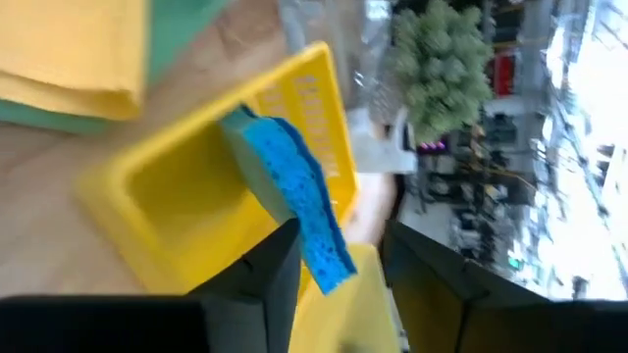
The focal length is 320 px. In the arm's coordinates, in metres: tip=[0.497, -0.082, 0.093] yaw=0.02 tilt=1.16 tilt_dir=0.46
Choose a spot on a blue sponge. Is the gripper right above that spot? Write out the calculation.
Blue sponge: pixel (293, 200)
Going straight down, the gripper lands at: (150, 220)
Error right in the image ≈ 0.002 m
Error up in the image ≈ 0.010 m
Image right, in the arm's axes = (cos(yaw), sin(yaw)) = (cos(0.02), sin(0.02)) = (1.000, 0.020)
Image up, in the arm's axes = (-sin(yaw), cos(yaw)) = (-0.020, 1.000)
Move = error right × image right + error up × image up = 0.002 × (1.000, 0.020) + 0.010 × (-0.020, 1.000) = (0.002, 0.010) m
Goal = tip + move = (0.497, -0.082) + (0.002, 0.010) = (0.499, -0.072) m
Distance to move = √(0.002² + 0.010²) = 0.010 m
Lined up (within 0.02 m)? 0.010 < 0.02, so yes
